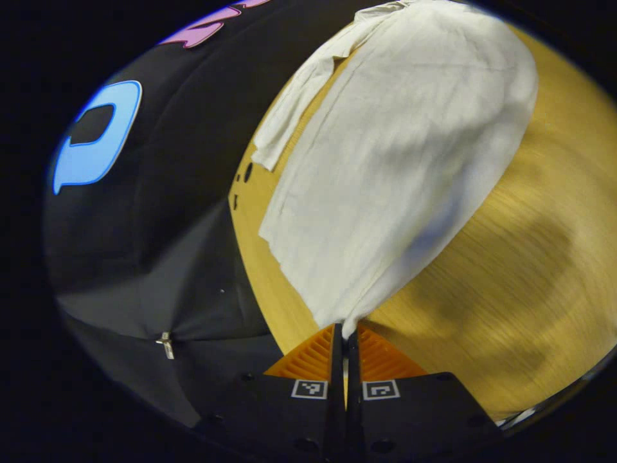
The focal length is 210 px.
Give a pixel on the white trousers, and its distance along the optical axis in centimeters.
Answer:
(407,161), 12.8 centimeters

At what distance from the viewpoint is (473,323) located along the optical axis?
0.265 ft

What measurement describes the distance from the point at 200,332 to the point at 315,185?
61.6cm

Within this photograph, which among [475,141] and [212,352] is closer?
[475,141]

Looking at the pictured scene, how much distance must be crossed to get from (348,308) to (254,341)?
57.3 centimetres

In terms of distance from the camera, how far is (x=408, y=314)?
0.388 feet

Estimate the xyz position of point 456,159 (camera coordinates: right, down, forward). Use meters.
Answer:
(0.088, -0.052, 0.096)

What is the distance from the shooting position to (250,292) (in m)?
0.646

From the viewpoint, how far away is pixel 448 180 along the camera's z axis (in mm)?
100

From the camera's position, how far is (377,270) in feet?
0.454

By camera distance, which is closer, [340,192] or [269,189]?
[340,192]

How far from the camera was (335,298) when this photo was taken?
172 millimetres

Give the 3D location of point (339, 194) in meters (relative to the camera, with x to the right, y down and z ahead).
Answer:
(0.027, -0.039, 0.186)

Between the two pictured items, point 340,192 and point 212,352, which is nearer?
point 340,192

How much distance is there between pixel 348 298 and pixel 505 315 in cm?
11.9

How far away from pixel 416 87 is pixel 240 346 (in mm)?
762

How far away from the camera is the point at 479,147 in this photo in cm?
8.2

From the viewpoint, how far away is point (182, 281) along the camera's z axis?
1.777ft
